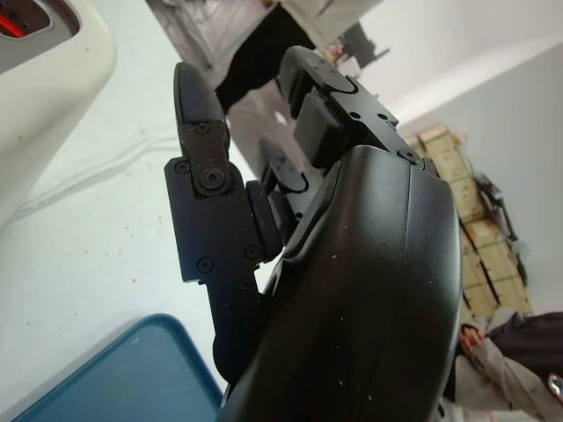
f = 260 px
From this vantage point, how far off is point (487, 227)? No need to be exact. -> 2.4 meters
depth check: point (110, 252) vs point (530, 82), which is farther -> point (530, 82)
How far is point (106, 354) from where the picture was taken? No need to be exact. -> 0.2 meters
If I'm looking through this camera, how far away is point (391, 91)? No need to be exact. -> 2.9 meters
How far do you reckon point (63, 101) is from point (487, 227)? No need to be exact. -> 3.1 meters
Point (529, 232) or point (63, 101): which one is nearer the camera? -> point (63, 101)
In the actual world, point (530, 82) is how far from point (106, 354)? No need to be exact. -> 3.4 meters
What is the true 3D distance from point (110, 252) to point (391, 91)? No need to be exact. -> 3.3 meters
